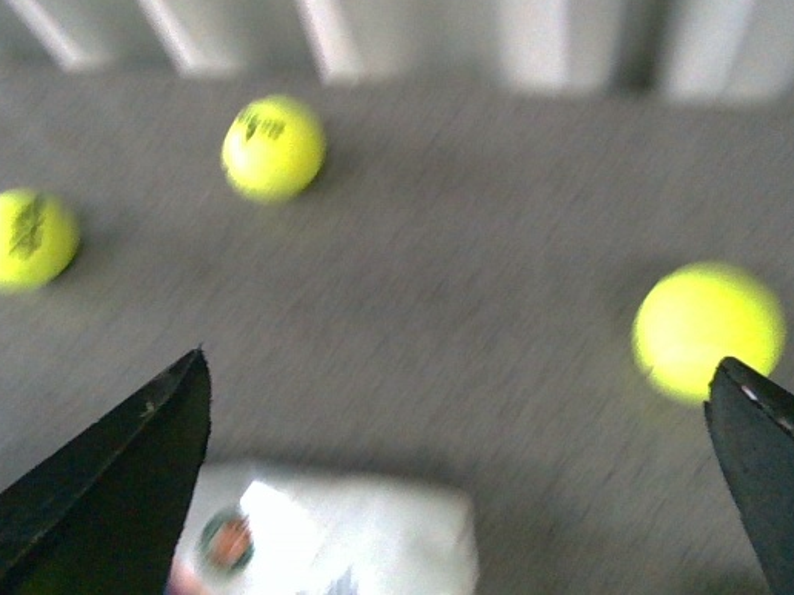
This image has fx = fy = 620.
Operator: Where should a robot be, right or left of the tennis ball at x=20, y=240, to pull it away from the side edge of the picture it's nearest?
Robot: right
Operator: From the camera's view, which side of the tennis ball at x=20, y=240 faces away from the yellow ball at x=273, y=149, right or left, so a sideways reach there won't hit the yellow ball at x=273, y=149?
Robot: left
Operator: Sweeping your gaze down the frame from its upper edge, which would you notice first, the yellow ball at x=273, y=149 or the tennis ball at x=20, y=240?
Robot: the yellow ball
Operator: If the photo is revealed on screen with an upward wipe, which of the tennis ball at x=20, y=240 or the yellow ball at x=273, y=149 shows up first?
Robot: the tennis ball
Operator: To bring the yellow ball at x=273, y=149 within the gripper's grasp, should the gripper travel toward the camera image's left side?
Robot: yes
